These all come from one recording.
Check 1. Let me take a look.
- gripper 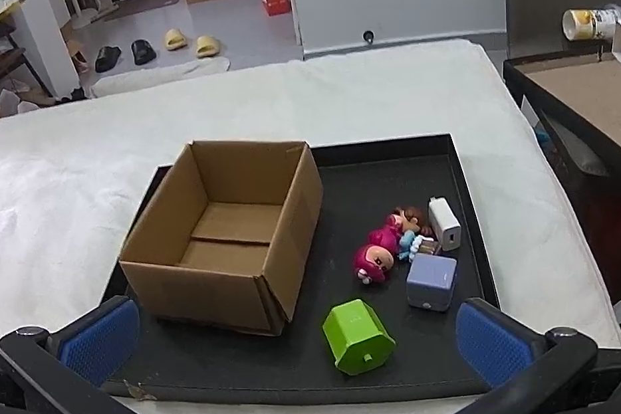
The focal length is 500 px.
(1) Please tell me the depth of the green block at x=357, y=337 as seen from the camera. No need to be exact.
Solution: 39 centimetres
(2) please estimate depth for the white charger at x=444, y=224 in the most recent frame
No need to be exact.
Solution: 49 centimetres
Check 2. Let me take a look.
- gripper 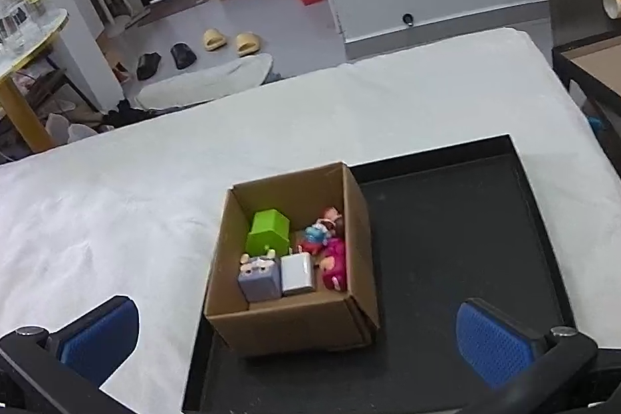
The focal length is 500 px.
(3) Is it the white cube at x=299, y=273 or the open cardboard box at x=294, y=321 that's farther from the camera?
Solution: the white cube
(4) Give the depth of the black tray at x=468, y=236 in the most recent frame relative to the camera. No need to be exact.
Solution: 54 centimetres
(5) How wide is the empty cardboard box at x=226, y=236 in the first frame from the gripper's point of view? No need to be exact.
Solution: 17 centimetres
